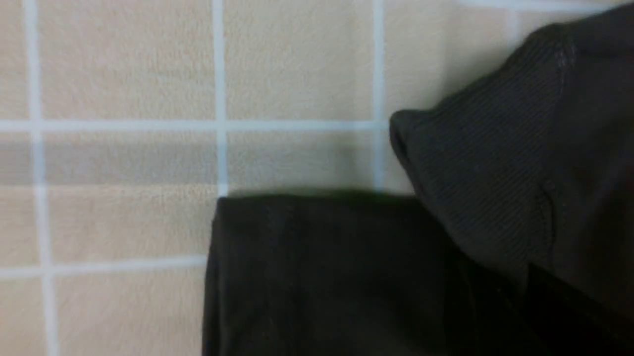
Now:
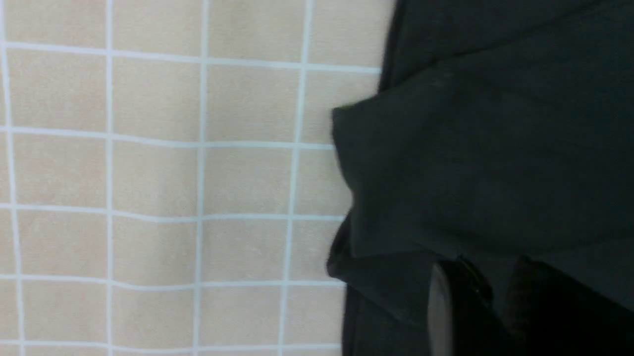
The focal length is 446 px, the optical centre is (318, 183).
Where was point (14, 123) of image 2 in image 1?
out of view
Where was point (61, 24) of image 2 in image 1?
out of view
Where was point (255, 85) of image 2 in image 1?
out of view
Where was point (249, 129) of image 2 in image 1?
out of view
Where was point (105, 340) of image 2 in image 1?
out of view
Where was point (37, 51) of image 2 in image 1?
out of view
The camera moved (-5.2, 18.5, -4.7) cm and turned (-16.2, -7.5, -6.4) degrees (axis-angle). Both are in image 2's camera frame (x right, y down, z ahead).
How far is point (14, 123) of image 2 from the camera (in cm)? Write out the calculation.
Same point in image 1: out of view, so can't triangulate
Depth by eye ≈ 21.4 cm
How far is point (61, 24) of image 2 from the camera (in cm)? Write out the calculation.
Same point in image 1: out of view, so can't triangulate
Depth by eye ≈ 20.2 cm
